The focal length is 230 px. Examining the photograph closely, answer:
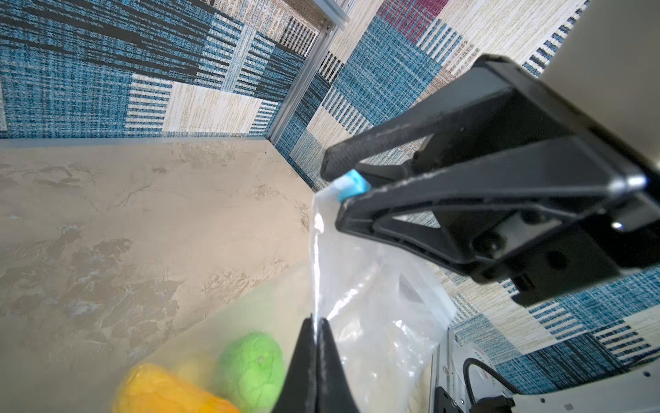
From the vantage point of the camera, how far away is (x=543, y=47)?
1.457ft

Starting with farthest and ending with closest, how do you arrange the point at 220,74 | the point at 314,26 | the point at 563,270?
the point at 314,26 → the point at 220,74 → the point at 563,270

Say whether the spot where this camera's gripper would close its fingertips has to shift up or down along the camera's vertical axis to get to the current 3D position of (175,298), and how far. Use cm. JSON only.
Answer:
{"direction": "down", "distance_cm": 7.3}

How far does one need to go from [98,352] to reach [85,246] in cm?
12.3

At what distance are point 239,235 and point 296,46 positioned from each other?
48.4cm

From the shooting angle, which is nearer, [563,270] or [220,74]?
[563,270]

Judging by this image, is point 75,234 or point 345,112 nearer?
point 75,234

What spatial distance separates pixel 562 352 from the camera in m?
0.543

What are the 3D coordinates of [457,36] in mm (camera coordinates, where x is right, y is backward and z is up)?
(308, -505, 332)

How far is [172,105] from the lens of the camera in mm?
486

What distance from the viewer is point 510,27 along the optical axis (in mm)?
460

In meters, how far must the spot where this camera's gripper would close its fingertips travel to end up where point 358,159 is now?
0.069

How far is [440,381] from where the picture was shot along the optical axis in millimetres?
501

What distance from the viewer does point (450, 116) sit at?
9.3 cm

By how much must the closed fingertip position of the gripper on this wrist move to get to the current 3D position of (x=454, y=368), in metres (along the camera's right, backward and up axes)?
(0.329, -0.456, -0.326)

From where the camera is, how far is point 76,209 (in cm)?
30.6

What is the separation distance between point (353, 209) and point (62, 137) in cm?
53.6

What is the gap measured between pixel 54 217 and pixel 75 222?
0.020 meters

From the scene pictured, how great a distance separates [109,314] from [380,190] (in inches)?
13.22

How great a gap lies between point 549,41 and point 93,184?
0.821 meters

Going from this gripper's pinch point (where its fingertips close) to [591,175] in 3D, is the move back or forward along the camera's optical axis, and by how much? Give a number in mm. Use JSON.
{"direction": "back", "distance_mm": 23}

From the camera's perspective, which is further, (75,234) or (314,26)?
(314,26)

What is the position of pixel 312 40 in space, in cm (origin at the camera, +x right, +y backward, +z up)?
(-1.2, -63.9, 40.9)

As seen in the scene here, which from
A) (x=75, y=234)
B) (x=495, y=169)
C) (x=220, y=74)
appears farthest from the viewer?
(x=220, y=74)

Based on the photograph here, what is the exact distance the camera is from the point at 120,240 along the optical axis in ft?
1.029

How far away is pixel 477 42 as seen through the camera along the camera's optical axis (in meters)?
0.490

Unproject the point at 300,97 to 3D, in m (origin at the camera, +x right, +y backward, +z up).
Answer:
(-0.051, -0.728, 0.299)
